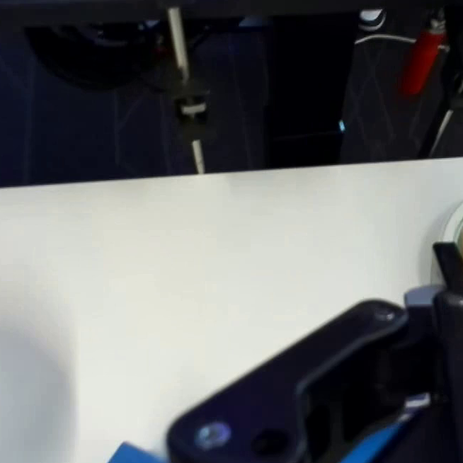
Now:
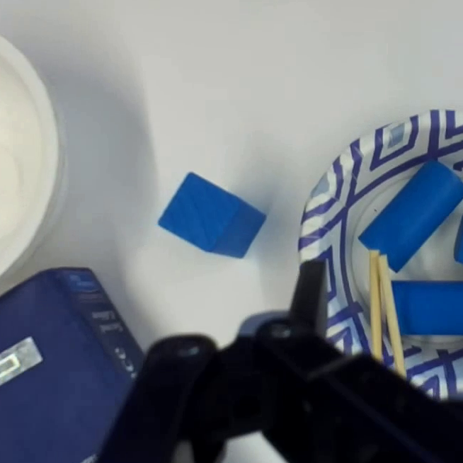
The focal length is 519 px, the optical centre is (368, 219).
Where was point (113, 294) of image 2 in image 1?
out of view
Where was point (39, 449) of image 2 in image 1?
out of view
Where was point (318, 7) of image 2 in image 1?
[253, 268]
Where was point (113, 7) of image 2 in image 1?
[58, 264]
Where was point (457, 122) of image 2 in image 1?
hidden
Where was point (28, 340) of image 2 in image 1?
out of view
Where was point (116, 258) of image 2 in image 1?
out of view
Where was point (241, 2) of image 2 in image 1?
[183, 262]
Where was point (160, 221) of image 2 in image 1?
out of view
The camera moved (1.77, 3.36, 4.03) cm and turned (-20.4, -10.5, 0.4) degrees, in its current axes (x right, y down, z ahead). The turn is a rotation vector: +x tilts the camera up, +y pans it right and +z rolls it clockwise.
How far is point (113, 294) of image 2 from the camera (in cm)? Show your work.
Same point in image 1: out of view, so can't triangulate
Depth by eye: about 29.2 cm
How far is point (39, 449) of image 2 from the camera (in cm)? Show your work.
Same point in image 1: out of view, so can't triangulate
Depth by eye: about 23.5 cm
